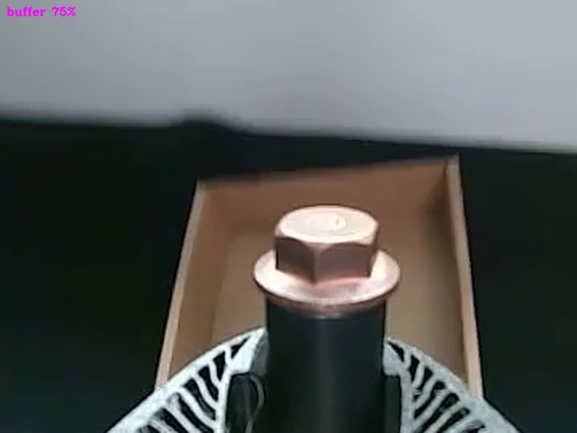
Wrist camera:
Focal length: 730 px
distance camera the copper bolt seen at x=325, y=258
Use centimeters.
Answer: approx. 11.1 centimetres
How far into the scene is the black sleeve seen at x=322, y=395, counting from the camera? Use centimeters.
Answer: approx. 11.6 centimetres
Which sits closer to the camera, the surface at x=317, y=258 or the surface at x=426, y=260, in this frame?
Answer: the surface at x=317, y=258
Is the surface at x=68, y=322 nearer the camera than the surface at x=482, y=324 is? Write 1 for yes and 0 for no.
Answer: 0
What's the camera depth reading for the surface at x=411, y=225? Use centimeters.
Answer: approx. 44.4 centimetres
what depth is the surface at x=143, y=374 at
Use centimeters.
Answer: approx. 43.0 centimetres
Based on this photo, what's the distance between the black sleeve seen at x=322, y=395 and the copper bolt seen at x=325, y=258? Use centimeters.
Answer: approx. 2.2 centimetres
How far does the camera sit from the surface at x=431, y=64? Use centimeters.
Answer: approx. 45.1 centimetres
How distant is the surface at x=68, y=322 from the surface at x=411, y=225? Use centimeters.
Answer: approx. 22.6 centimetres
